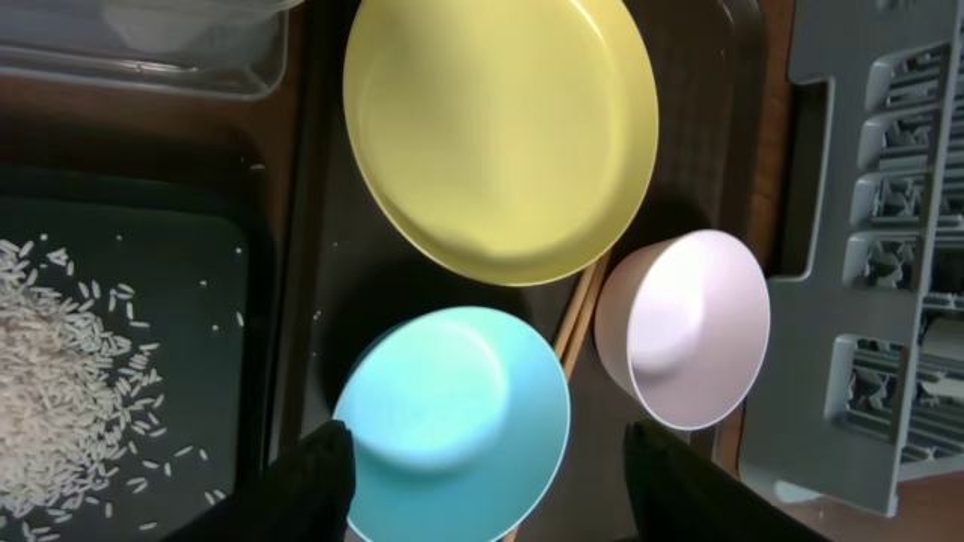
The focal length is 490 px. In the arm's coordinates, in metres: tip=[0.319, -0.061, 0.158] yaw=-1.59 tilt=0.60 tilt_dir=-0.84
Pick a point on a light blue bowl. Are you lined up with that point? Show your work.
Light blue bowl: pixel (451, 407)
Going straight down, the gripper lands at: (335, 321)
Offset right in the image ≈ 0.060 m
Offset up in the image ≈ -0.050 m
Image right, in the arm's axes = (cos(yaw), sin(yaw)) = (cos(-1.59), sin(-1.59)) = (-0.019, -1.000)
Image up, in the arm's axes = (-sin(yaw), cos(yaw)) = (1.000, -0.019)
Move = offset right * image right + offset up * image up = 0.060 * (-0.019, -1.000) + (-0.050) * (1.000, -0.019) = (-0.051, -0.059) m
Goal = tip + move = (0.319, -0.061) + (-0.051, -0.059) = (0.268, -0.120) m
Length of the move = sqrt((-0.051)^2 + (-0.059)^2) = 0.078 m
Lined up (within 0.02 m)? 0.078 >= 0.02, so no
